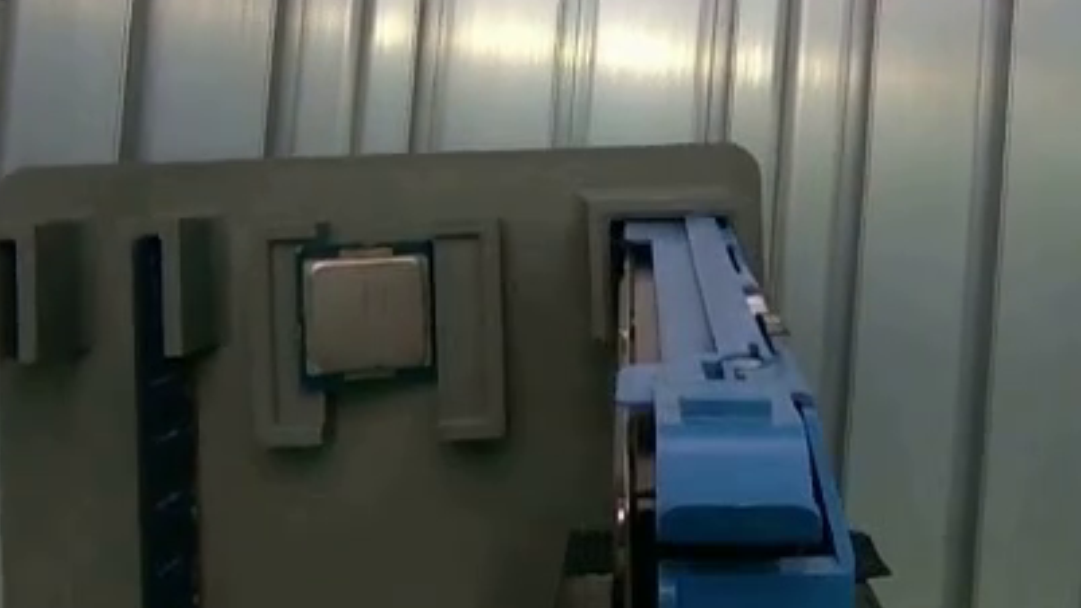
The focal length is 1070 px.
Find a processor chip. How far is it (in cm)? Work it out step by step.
Location: (367, 310)
Edge pixels: (302, 315), (428, 311)
Span in pixels = √((428 − 302)² + (315 − 311)²) = 126 px
True span ≈ 3.2 cm
Depth = focal length × true span / span in pixels = 1070 × 3.2 / 126 = 27.2 cm
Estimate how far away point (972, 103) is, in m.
0.306
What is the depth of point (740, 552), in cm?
11.7
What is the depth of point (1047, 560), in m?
0.303
